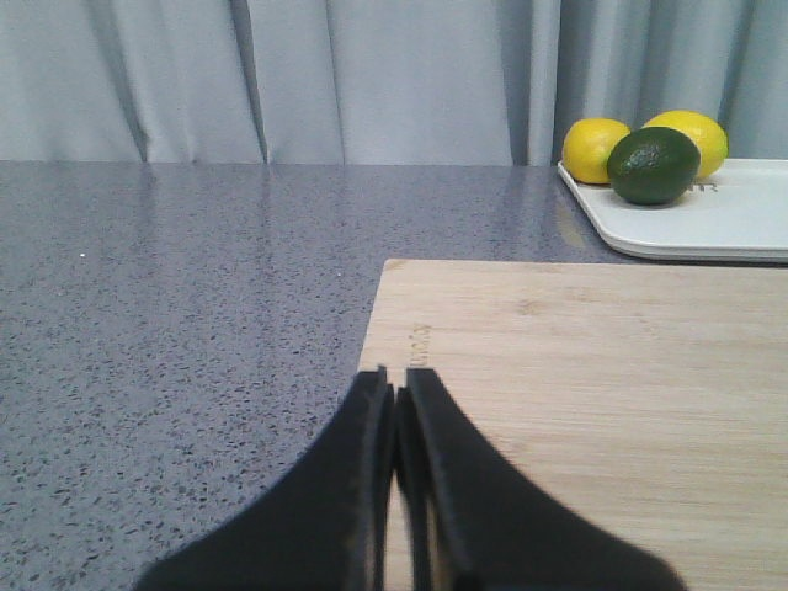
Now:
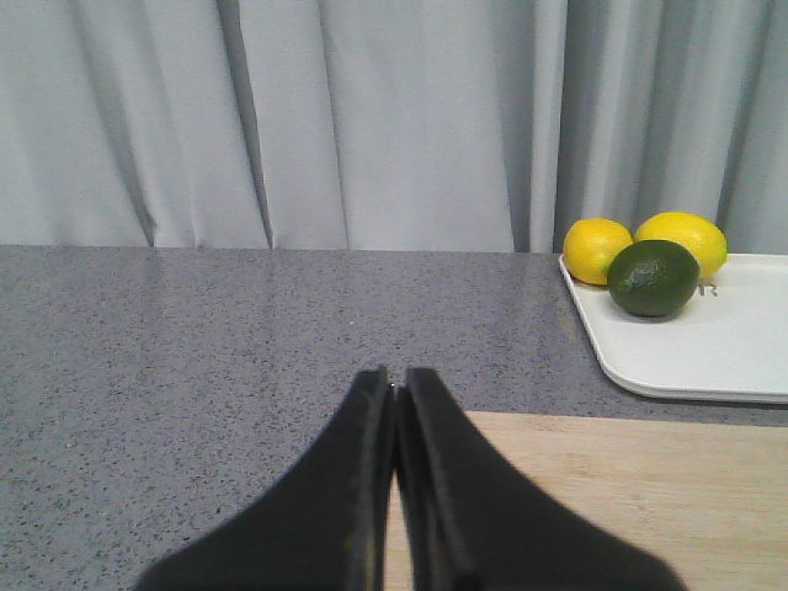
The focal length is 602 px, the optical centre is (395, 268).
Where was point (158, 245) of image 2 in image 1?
[151, 160]
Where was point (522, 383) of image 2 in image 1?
[521, 252]
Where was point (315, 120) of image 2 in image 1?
[310, 23]
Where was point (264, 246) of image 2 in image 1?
[258, 161]
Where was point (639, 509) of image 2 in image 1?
[640, 322]
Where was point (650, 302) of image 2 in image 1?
[651, 184]
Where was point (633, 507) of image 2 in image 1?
[634, 321]
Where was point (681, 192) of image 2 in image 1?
[682, 99]
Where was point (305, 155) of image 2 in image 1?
[300, 62]
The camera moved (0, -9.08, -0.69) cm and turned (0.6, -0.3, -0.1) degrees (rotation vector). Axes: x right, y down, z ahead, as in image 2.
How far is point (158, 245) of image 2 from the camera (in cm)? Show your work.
In image 1: (151, 160)
Lens distortion: small
Without the rotation = (151, 160) rotated by (-0.6, 0.3, 0.1) degrees = (155, 166)
Parallax in y = 166 − 245 = -79 px
Pixels from centre = 166 − 268 = -102 px
Depth = (focal length × move down − pixels from centre × move ahead) / parallax = (602 × (-9.08) − (-102) × (-0.69)) / (-79) = (-5466.16 − 70.38) / (-79) = -5536.54 / (-79) = 70.1 cm
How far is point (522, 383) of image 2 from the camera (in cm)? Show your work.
In image 1: (521, 252)
Lens distortion: small
Without the rotation = (521, 252) rotated by (-0.6, 0.3, 0.1) degrees = (524, 259)
Parallax in y = 259 − 383 = -124 px
Pixels from centre = 259 − 268 = -9 px
Depth = (focal length × move down − pixels from centre × move ahead) / parallax = (602 × (-9.08) − (-9) × (-0.69)) / (-124) = (-5466.16 − 6.21) / (-124) = -5472.37 / (-124) = 44.1 cm
